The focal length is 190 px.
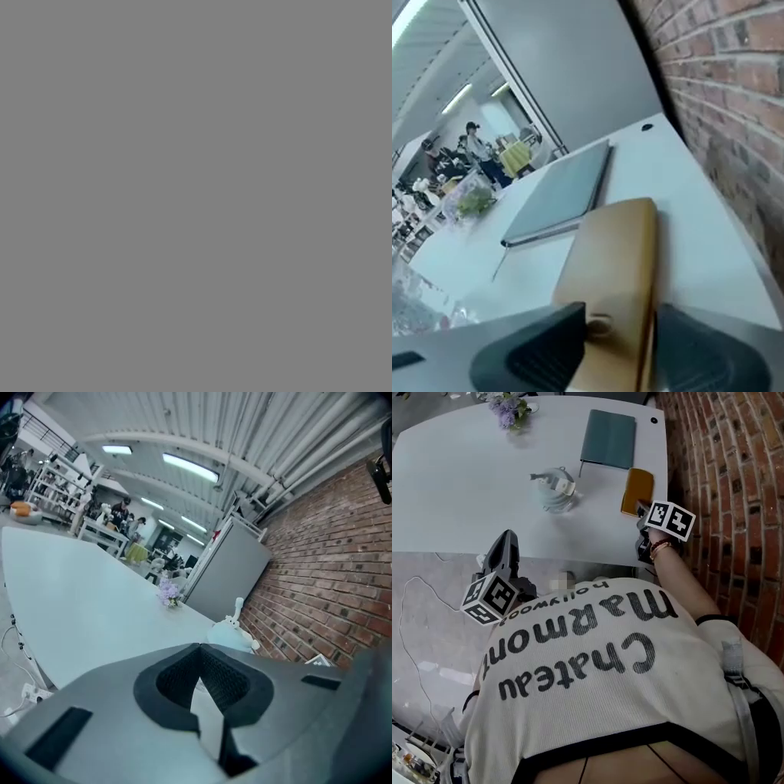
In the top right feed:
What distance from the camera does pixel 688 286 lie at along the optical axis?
4.12 inches

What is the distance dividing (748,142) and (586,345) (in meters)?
0.42

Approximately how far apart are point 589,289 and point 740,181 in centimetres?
49.5

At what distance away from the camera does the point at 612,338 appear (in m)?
0.10

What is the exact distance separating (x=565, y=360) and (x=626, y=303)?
0.155 ft

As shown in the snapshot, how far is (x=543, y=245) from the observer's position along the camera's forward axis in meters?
0.23

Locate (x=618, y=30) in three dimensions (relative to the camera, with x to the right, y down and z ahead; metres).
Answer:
(0.094, -0.662, 0.638)

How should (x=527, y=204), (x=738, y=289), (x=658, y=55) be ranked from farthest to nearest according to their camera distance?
(x=658, y=55) → (x=527, y=204) → (x=738, y=289)

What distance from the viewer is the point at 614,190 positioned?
0.797 ft

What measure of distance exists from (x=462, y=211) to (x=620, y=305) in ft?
1.57

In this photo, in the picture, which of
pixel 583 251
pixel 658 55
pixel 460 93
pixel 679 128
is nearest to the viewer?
pixel 583 251

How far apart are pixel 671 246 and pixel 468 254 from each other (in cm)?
38.9

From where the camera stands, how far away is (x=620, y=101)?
0.81 meters

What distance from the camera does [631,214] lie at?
144 mm

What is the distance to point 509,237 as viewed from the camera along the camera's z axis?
10.70 inches

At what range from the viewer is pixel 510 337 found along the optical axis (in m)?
0.06

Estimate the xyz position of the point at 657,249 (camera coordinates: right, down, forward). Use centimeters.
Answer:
(5.4, 4.2, 14.1)

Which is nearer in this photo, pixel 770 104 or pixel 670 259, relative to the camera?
pixel 670 259

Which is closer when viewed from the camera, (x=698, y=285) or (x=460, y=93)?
(x=698, y=285)

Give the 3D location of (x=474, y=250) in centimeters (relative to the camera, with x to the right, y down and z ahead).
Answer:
(-22.3, 10.2, 35.3)

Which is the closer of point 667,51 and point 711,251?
point 711,251

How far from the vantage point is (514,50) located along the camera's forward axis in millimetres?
721

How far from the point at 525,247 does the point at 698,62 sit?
1.733 ft
